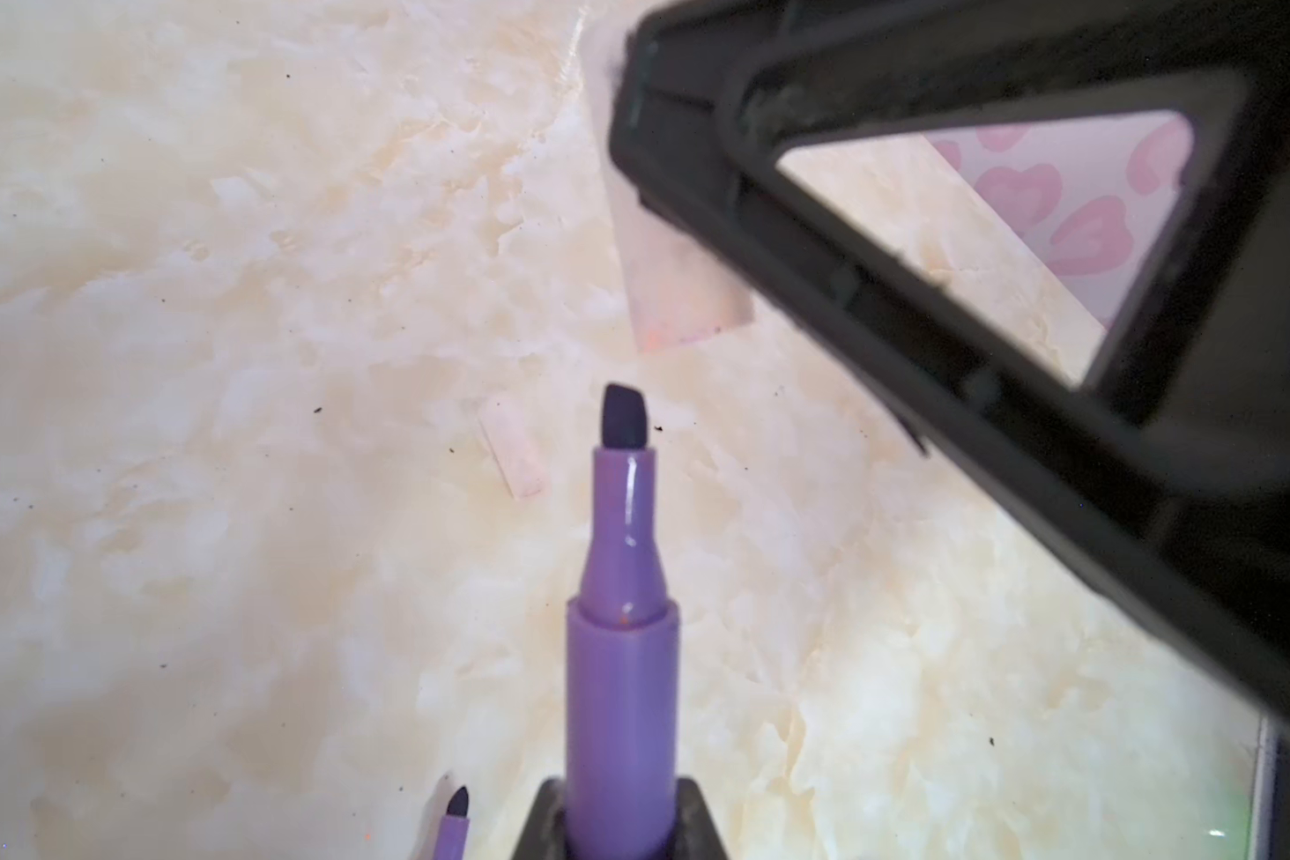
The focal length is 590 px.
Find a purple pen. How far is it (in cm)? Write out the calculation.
Position in the image: (622, 617)
Endpoints: (566, 693), (676, 695)
Size in the image = sqrt((676 - 566)^2 + (695 - 693)^2) = 110 px
Real size ≈ 1.3 cm
Depth = focal length * real size / size in the image = 590 * 1.3 / 110 = 7.0 cm
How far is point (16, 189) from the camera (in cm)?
19.8
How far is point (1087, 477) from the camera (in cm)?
4.6
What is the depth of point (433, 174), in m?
0.267
